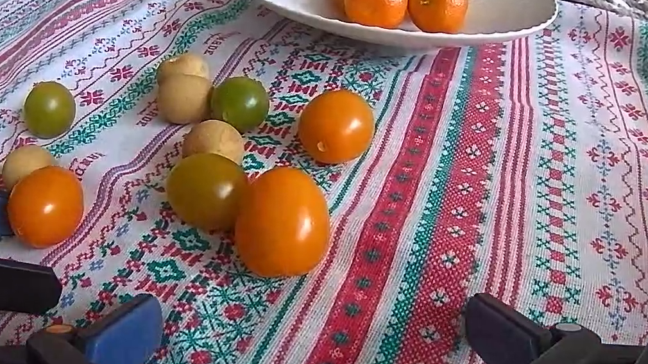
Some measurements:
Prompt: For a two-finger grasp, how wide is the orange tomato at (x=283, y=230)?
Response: 3.0 cm

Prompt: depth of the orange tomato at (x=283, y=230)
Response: 14.9 cm

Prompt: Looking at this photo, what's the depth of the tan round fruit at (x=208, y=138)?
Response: 19.1 cm

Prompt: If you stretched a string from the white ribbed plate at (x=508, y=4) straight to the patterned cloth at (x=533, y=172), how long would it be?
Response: 14.8 cm

